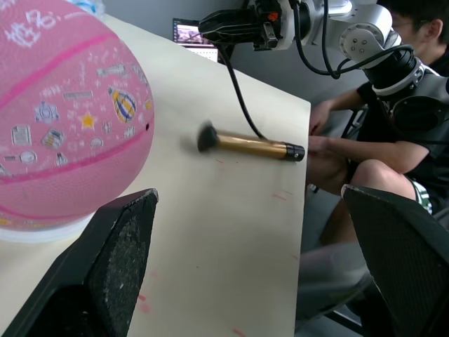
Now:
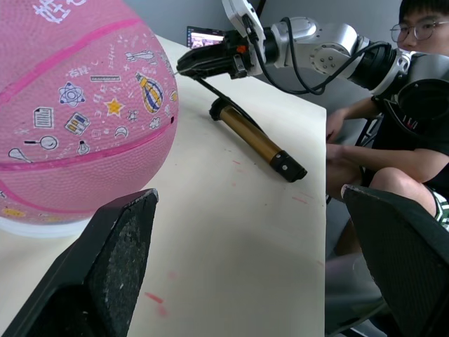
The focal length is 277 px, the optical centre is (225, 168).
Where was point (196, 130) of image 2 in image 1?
[180, 130]
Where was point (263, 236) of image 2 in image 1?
[242, 234]
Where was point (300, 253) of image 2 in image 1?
[277, 248]
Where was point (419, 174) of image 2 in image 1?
[400, 165]
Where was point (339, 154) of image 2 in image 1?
[325, 146]
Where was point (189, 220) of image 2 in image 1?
[172, 221]
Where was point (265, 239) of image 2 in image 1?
[244, 236]
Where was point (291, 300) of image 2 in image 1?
[266, 293]
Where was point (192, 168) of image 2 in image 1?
[176, 169]
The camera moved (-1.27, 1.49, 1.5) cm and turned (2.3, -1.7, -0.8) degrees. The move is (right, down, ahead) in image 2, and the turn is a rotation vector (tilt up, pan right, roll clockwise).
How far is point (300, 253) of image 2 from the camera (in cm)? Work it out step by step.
In image 1: (277, 248)
Lens distortion: small
Corrected for the turn = (277, 248) rotated by (-2.3, 1.7, 0.8) degrees = (285, 262)
Disparity in x = 285 - 300 = -15 px
Pixels from centre = 285 - 225 = 60 px
Depth = (focal length * move right - pixels from centre * move ahead) / disparity = (277 * (-1.27) - 60 * 1.5) / (-15) = (-351.79 - 90) / (-15) = -441.79 / (-15) = 29.5 cm
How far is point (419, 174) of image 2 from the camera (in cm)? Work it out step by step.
In image 1: (400, 165)
Lens distortion: small
Corrected for the turn = (400, 165) rotated by (-2.3, 1.7, 0.8) degrees = (412, 179)
Disparity in x = 412 - 419 = -7 px, too small to triangulate
Estimated depth ≈ 80.2 cm
